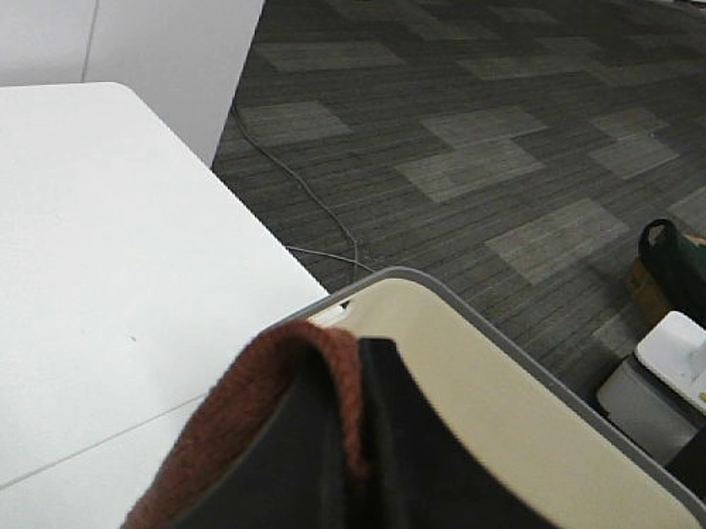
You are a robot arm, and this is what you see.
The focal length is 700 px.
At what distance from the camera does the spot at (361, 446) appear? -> approx. 9.6 cm
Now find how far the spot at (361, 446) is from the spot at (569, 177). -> approx. 363.1 cm
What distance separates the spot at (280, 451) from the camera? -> approx. 8.4 cm
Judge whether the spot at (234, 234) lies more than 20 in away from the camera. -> yes
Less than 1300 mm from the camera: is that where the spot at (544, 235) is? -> no
